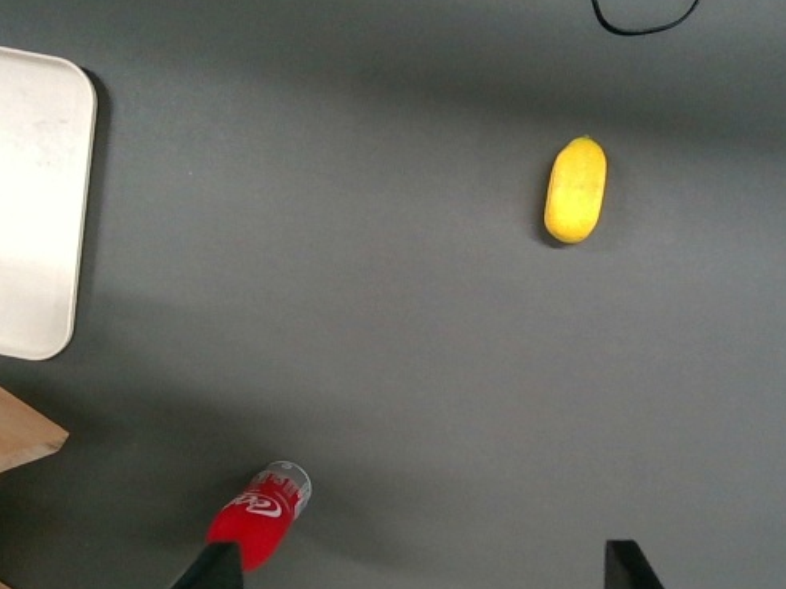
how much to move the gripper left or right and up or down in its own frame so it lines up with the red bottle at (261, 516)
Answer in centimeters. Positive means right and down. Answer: -14.3, 12.3
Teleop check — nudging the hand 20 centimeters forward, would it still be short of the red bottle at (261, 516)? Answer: Yes.
